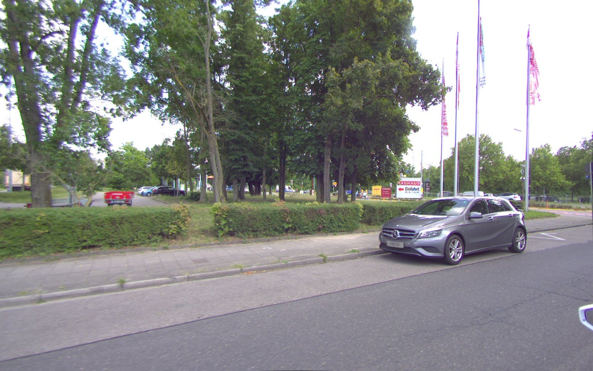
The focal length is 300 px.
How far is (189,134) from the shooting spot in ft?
97.9

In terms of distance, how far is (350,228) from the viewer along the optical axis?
10.3 m

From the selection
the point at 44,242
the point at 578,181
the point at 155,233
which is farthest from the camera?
the point at 578,181

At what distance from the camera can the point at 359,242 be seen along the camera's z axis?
8506 millimetres

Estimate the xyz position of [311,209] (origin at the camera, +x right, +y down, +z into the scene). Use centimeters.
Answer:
(40, 66, 957)

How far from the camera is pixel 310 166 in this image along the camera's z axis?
83.8 feet

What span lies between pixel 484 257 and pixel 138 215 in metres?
8.03

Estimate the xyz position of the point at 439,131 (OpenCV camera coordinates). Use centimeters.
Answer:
(1173, -446, 2529)

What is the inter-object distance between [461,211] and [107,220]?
801 centimetres

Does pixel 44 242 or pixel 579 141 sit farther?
pixel 579 141

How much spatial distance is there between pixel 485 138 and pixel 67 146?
274ft

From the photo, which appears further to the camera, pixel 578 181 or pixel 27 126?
pixel 578 181

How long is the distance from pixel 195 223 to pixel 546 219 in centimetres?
1680

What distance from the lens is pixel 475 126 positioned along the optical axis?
671 inches

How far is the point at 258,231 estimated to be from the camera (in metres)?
8.73

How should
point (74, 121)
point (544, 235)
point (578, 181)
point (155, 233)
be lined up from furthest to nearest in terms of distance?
1. point (578, 181)
2. point (544, 235)
3. point (74, 121)
4. point (155, 233)

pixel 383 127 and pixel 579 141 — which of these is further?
pixel 579 141

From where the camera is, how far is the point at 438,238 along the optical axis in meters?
6.39

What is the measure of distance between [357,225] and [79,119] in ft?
31.2

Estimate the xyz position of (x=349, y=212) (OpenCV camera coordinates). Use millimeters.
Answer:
(1712, 812, 10291)

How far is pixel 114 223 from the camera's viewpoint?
6.88 m

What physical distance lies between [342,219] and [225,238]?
13.2 ft

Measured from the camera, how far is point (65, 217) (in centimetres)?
642
